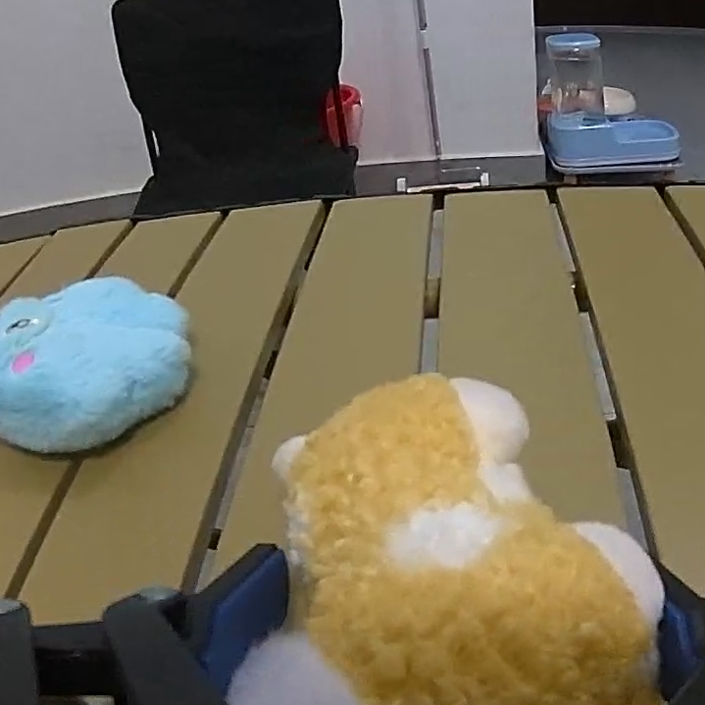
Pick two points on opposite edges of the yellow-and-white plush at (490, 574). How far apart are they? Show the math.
Physical size ≈ 5.9 cm
Edge pixels: (292, 582), (655, 568)
Size in the image = √((655 - 292)² + (582 - 568)²) = 363 px
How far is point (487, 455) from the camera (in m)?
0.128
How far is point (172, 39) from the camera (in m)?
0.956
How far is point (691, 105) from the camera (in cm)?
225.6
